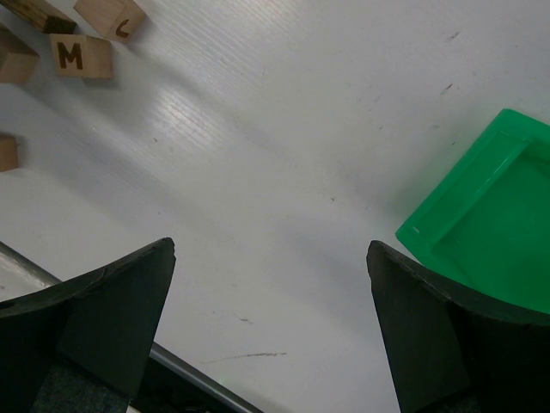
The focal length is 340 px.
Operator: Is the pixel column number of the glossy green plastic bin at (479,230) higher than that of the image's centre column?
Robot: Yes.
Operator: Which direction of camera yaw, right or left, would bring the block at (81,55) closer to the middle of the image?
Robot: Left.
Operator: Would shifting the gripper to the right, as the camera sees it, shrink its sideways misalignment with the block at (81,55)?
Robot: No.
